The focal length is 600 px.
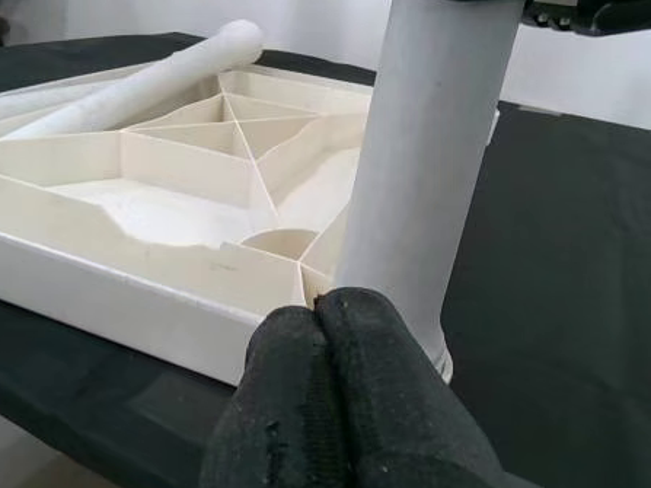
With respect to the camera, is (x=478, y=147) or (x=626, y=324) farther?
(x=626, y=324)

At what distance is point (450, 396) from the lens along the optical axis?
2.73 inches

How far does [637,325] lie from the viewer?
31.7 centimetres

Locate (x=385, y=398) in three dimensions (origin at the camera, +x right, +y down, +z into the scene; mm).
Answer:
(7, 17, 66)

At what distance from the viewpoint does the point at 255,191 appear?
1.084 ft

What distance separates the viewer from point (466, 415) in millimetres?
68

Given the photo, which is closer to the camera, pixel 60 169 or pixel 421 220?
pixel 421 220

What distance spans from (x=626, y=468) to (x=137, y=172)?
0.956 ft

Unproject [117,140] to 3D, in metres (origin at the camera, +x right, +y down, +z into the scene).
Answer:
(-0.128, -0.063, 0.351)

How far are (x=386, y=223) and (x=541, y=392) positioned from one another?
0.380 feet

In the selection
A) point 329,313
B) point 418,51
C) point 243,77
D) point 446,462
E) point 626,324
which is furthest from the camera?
point 243,77

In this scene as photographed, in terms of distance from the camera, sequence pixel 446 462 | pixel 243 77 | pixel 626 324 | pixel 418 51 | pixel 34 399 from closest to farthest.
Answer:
pixel 446 462 → pixel 418 51 → pixel 34 399 → pixel 626 324 → pixel 243 77

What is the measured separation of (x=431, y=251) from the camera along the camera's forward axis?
19.5cm

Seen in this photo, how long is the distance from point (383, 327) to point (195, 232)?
0.232 meters

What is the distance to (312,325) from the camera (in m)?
0.082

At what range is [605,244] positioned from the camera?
1.340 ft

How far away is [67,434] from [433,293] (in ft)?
0.449

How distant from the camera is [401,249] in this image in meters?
0.193

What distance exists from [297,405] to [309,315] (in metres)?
0.023

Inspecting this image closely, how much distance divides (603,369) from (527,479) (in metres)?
0.093

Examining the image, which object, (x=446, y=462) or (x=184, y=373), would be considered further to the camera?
(x=184, y=373)

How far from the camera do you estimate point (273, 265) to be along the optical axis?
8.71 inches

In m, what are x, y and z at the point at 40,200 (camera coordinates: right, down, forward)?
(-0.126, -0.019, 0.249)
